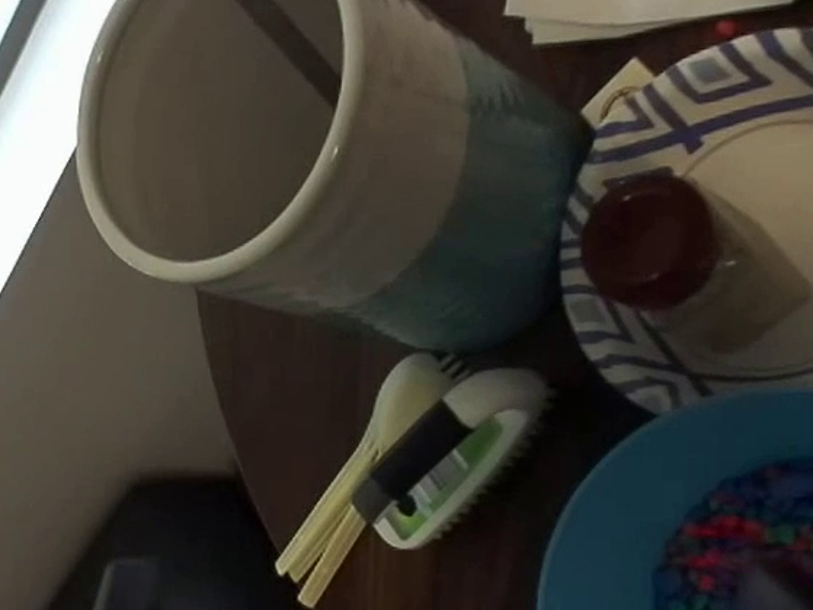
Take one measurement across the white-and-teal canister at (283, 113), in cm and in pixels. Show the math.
Actual size ≈ 20.2 cm
Edges: (89, 61), (569, 191)
Size in pixels = √((569 - 89)² + (191 - 61)²) = 497 px
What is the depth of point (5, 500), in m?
1.319
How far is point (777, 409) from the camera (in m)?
0.381
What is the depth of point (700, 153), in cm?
42.8
